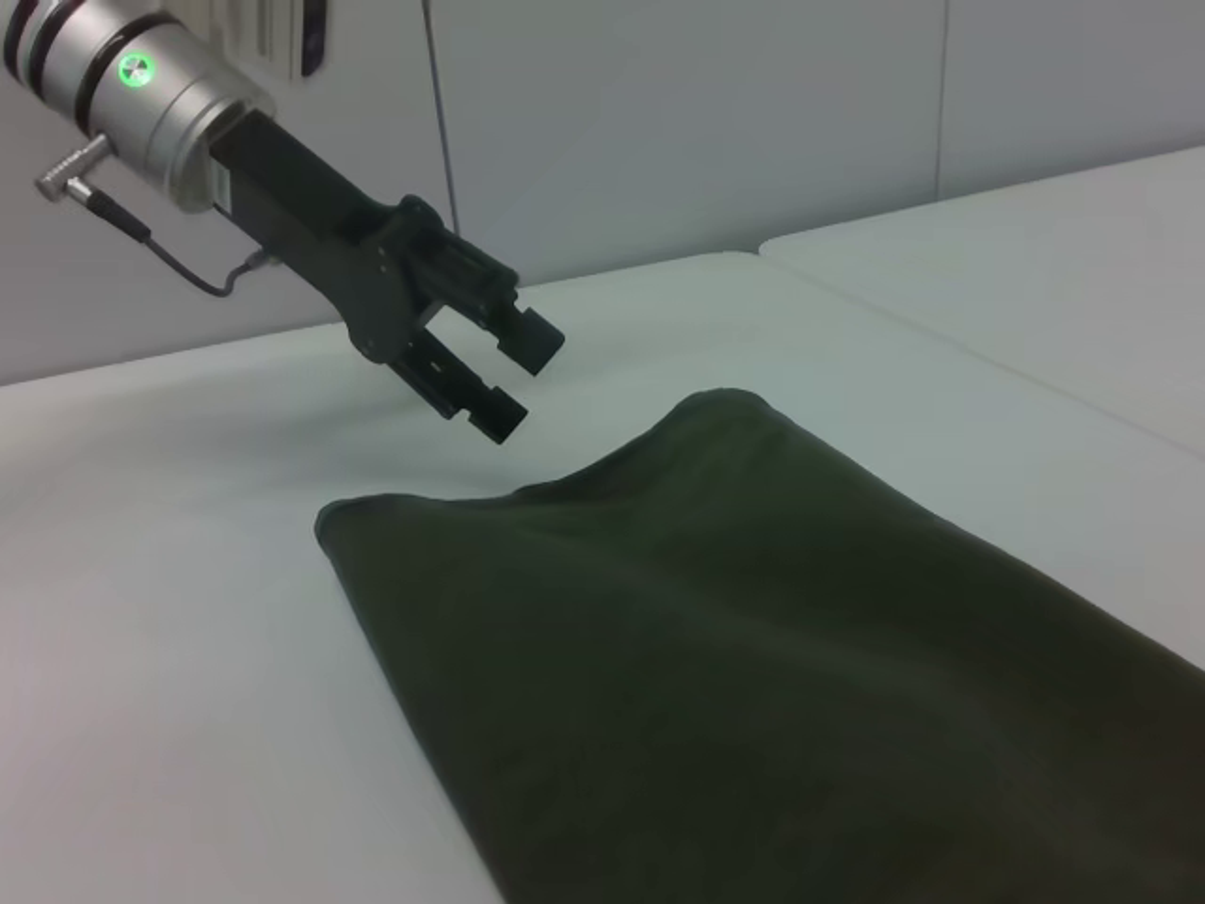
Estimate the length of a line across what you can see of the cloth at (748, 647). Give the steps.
True size ≈ 25.3 cm
Endpoints: (373, 647), (1162, 647)
Size in the image = 1162 − 373 = 789 px
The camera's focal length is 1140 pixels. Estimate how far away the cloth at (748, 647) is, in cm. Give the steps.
Distance = focal length × true size ÷ size in the image = 1140 × 25.3 ÷ 789 = 36.6 cm
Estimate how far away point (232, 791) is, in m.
0.346
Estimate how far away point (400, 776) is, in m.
0.345
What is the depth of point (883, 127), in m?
0.847
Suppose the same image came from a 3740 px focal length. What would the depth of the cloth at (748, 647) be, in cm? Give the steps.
Distance = focal length × true size ÷ size in the image = 3740 × 25.3 ÷ 789 = 119.9 cm
